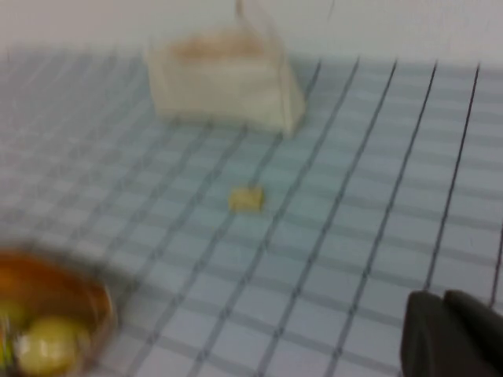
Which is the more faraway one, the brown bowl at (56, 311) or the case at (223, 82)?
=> the case
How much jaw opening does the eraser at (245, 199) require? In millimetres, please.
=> It's about 40 millimetres across.
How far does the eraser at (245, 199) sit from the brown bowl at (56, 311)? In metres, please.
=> Somewhere around 0.210 metres.
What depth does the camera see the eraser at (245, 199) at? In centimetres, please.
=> The eraser at (245, 199) sits about 50.1 centimetres away.
